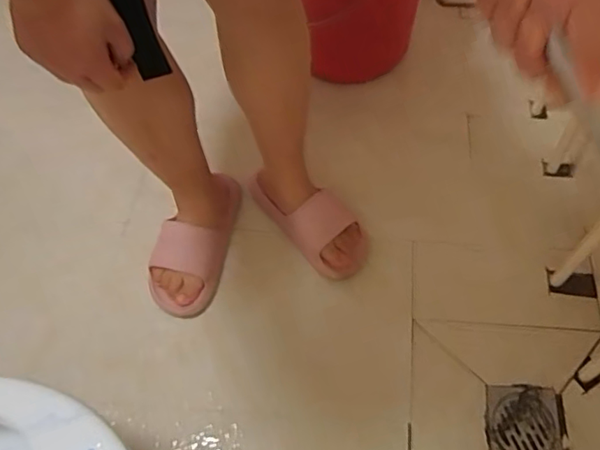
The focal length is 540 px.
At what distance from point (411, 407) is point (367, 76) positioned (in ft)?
2.023

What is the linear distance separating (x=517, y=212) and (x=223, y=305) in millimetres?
537

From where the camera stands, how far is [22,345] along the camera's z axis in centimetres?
86.4

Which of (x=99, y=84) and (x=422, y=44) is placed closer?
(x=99, y=84)

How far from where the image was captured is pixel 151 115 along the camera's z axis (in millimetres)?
693

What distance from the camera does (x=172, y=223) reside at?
2.937 ft

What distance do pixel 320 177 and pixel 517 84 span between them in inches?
18.12

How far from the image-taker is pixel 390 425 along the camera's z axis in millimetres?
758

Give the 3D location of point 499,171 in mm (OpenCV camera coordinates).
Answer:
(382, -103, 1004)

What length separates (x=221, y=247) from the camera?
90.0cm

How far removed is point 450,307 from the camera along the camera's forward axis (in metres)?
0.843

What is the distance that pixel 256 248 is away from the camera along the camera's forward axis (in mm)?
912

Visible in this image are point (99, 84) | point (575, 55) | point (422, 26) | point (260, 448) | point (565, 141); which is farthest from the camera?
point (422, 26)

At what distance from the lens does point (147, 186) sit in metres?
1.042

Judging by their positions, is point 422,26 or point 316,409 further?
point 422,26

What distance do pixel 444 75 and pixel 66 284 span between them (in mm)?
843

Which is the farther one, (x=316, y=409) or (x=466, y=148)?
(x=466, y=148)

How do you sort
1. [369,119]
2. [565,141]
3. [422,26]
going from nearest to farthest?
1. [565,141]
2. [369,119]
3. [422,26]

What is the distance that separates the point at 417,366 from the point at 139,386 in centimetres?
40.7

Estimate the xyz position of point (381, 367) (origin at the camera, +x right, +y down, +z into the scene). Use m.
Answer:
(0.122, 0.210, 0.792)

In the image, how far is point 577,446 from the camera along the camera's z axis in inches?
28.32

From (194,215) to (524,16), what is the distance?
0.620 metres

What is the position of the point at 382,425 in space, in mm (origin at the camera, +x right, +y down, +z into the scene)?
(117, 282, 759)
